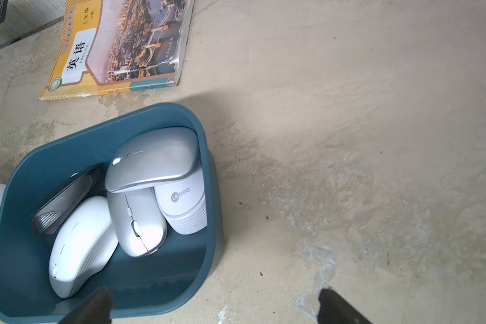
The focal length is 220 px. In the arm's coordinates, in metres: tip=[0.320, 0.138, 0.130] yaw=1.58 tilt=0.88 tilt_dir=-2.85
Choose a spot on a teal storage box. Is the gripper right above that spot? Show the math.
Teal storage box: at (151, 282)
Where the gripper would land: (257, 286)
Gap right in the image ≈ -0.109 m
Gap up in the image ≈ 0.000 m
Image right, in the arm's axes = (cos(yaw), sin(yaw)) = (cos(1.58), sin(1.58)) = (-0.009, 1.000)
Image up, in the arm's axes = (-sin(yaw), cos(yaw)) = (-1.000, -0.009)
Move = gap right × image right + gap up × image up = -0.109 × (-0.009, 1.000) + 0.000 × (-1.000, -0.009) = (0.001, -0.109) m
Target = tip + move = (0.320, 0.138) + (0.001, -0.109) = (0.321, 0.029) m
Distance to move = √(0.001² + (-0.109)²) = 0.109 m
Lined up (within 0.02 m)? 0.109 ≥ 0.02, so no
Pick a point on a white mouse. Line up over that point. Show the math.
White mouse: at (86, 241)
Where the gripper would land: (257, 286)
Gap right in the image ≈ -0.180 m
Gap up in the image ≈ 0.040 m
Image right, in the arm's axes = (cos(yaw), sin(yaw)) = (cos(1.58), sin(1.58)) = (-0.009, 1.000)
Image up, in the arm's axes = (-sin(yaw), cos(yaw)) = (-1.000, -0.009)
Move = gap right × image right + gap up × image up = -0.180 × (-0.009, 1.000) + 0.040 × (-1.000, -0.009) = (-0.038, -0.180) m
Target = tip + move = (0.320, 0.138) + (-0.038, -0.180) = (0.282, -0.042) m
Distance to move = √((-0.038)² + (-0.180)²) = 0.184 m
Lined up before moving (within 0.02 m)? 0.184 ≥ 0.02, so no
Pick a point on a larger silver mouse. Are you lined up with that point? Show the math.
Larger silver mouse: at (138, 222)
Where the gripper would land: (257, 286)
Gap right in the image ≈ -0.115 m
Gap up in the image ≈ 0.055 m
Image right, in the arm's axes = (cos(yaw), sin(yaw)) = (cos(1.58), sin(1.58)) = (-0.009, 1.000)
Image up, in the arm's axes = (-sin(yaw), cos(yaw)) = (-1.000, -0.009)
Move = gap right × image right + gap up × image up = -0.115 × (-0.009, 1.000) + 0.055 × (-1.000, -0.009) = (-0.054, -0.115) m
Target = tip + move = (0.320, 0.138) + (-0.054, -0.115) = (0.266, 0.023) m
Distance to move = √((-0.054)² + (-0.115)²) = 0.127 m
Lined up (within 0.02 m)? 0.127 ≥ 0.02, so no
